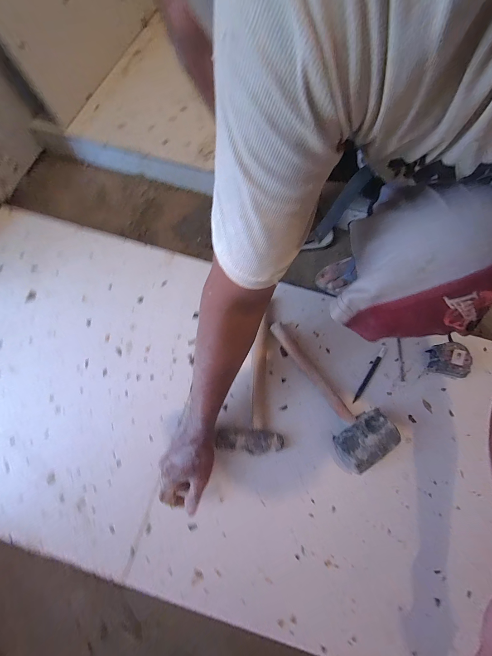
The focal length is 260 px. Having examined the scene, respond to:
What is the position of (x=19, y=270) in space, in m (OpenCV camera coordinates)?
(-0.513, -0.130, 0.589)

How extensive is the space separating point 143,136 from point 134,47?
0.356m

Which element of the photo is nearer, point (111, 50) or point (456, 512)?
point (456, 512)

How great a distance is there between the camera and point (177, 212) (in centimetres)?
68.4

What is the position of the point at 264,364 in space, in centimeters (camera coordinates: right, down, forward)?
(3.8, 7.6, 53.9)

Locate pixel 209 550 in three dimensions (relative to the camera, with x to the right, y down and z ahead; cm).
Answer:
(-6.0, 37.2, 43.5)

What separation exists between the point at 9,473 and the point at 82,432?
13.2 centimetres

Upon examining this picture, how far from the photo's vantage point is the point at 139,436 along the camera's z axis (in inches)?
19.15

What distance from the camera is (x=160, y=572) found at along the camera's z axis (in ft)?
1.379

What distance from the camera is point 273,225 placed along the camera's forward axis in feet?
0.669

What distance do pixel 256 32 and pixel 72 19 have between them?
87.0cm

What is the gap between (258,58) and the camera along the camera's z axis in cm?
12.6

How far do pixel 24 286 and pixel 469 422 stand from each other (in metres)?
0.980

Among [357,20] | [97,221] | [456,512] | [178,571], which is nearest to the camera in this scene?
[357,20]

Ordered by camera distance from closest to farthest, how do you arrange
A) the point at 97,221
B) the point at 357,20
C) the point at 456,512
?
the point at 357,20, the point at 456,512, the point at 97,221

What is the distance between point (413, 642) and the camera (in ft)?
1.379

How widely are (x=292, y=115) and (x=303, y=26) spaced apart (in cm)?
3.2

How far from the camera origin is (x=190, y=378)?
525mm

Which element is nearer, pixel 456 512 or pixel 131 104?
pixel 456 512

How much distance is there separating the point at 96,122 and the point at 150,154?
0.176 m

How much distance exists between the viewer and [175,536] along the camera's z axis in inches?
17.21

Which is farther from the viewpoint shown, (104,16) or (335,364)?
(104,16)

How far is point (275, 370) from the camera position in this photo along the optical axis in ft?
1.759
